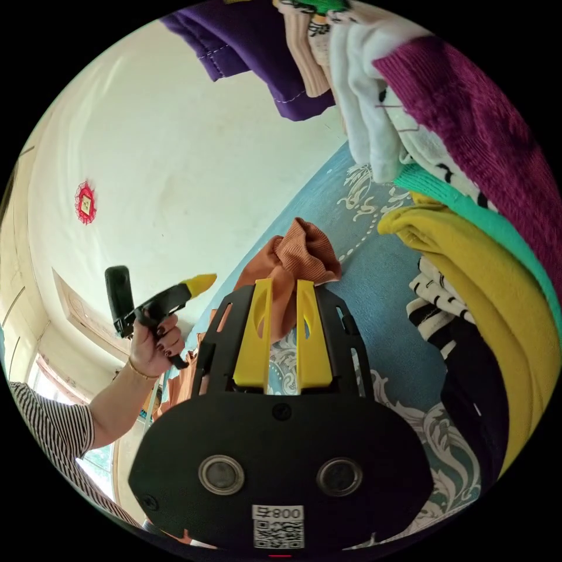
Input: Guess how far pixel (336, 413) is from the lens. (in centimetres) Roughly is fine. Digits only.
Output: 4
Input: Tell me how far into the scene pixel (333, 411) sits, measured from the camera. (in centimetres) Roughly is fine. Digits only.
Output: 4
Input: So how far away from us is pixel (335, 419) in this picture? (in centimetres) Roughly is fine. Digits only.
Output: 4
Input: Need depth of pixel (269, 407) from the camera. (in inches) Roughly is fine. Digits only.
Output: 2
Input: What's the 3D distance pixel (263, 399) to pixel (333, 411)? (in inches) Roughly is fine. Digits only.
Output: 1
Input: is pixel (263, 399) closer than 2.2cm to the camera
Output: No.
